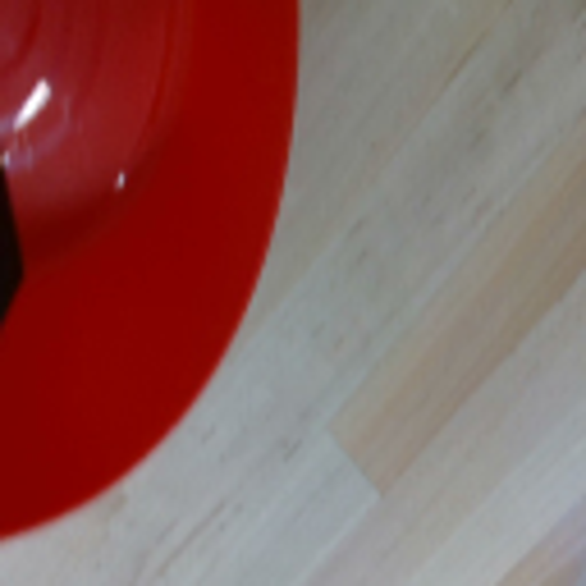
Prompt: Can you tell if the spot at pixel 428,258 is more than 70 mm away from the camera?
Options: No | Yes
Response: Yes

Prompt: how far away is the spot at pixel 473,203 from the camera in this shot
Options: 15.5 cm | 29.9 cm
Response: 15.5 cm

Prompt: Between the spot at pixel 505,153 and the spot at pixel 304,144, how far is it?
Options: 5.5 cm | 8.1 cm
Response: 5.5 cm

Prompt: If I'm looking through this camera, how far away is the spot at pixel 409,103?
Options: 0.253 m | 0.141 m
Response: 0.141 m

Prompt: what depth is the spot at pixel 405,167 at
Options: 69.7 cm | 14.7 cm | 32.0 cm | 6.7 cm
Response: 14.7 cm

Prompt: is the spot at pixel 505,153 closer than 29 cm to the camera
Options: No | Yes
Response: Yes

